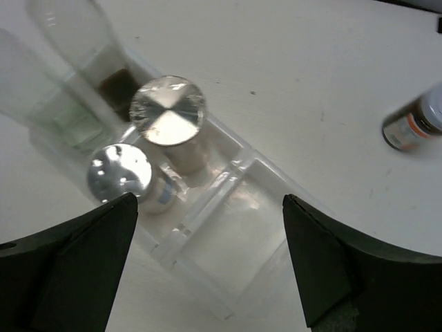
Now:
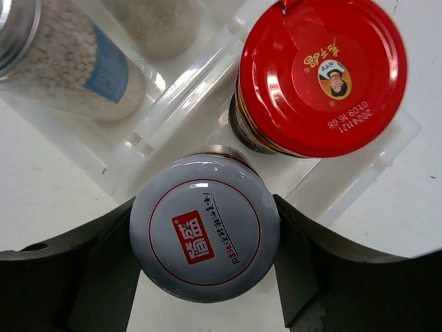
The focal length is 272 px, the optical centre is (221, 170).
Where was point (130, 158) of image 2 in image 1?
[177, 237]
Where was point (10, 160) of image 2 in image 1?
hidden
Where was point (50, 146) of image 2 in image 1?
hidden
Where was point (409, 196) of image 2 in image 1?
hidden
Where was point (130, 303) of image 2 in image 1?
on the gripper
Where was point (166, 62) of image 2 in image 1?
[190, 175]
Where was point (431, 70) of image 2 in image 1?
[351, 172]
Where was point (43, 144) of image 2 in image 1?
hidden
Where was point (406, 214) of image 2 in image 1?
hidden
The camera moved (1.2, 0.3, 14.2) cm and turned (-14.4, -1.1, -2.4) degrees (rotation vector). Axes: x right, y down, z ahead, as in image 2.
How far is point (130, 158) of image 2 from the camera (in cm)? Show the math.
Match in image 1: (177, 237)
Lens distortion: small
Corrected for the turn = (177, 237) rotated by (14.4, 1.1, 2.4) degrees = (182, 166)
Parallax in x = 182 - 130 = 52 px
Pixels from centre = 182 - 221 = -39 px
Depth = (focal length · move right - pixels from centre · move ahead) / parallax = (272 · 1.2 - (-39) · 14.2) / 52 = (326.4 - (-553.8)) / 52 = 880.2 / 52 = 16.9 cm
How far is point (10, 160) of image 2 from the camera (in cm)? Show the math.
Match in image 1: hidden, so can't triangulate
Depth ≈ 24.4 cm
